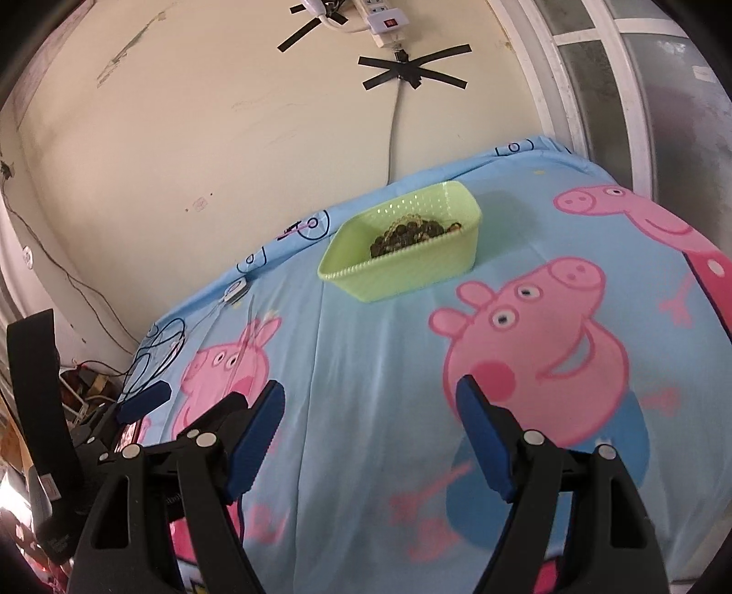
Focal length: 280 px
Farther one, the jewelry seen at (406, 233) or the basket seen at (403, 270)? The jewelry.
What's the difference between how far the point at (244, 225) is and how far the sheet seen at (366, 365) is from the camera? Give it in mm. 306mm.
The point at (239, 205) and the point at (223, 449): which of them is farther from the lens? The point at (239, 205).
